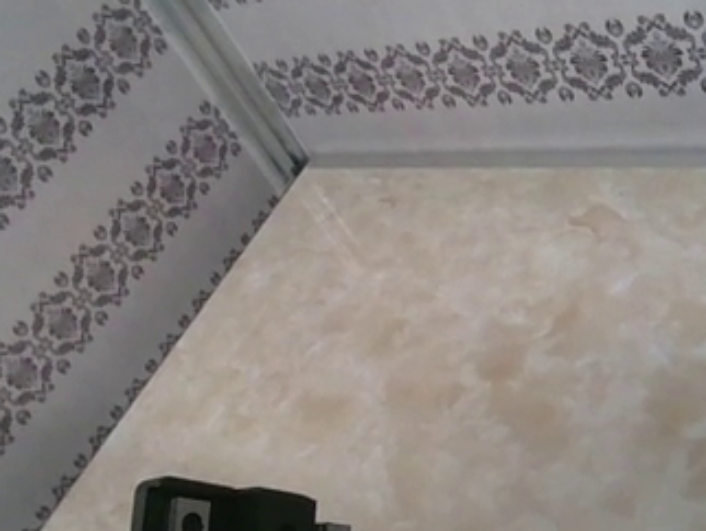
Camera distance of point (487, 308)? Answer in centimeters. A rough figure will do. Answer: 66 cm or so.
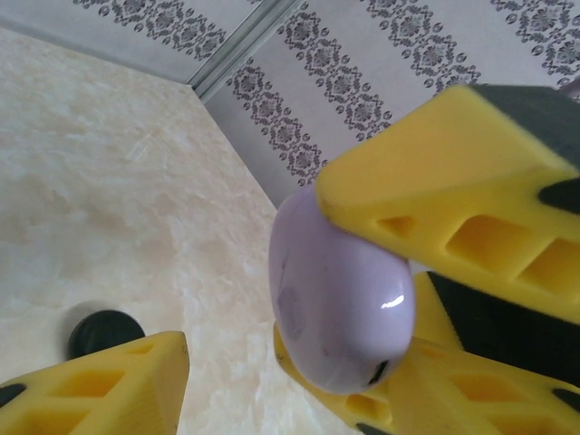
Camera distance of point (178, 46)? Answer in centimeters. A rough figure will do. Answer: 58 cm or so.
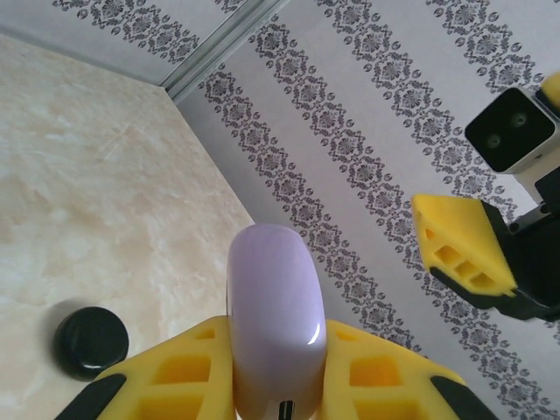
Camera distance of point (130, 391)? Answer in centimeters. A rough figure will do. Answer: 6 cm or so.
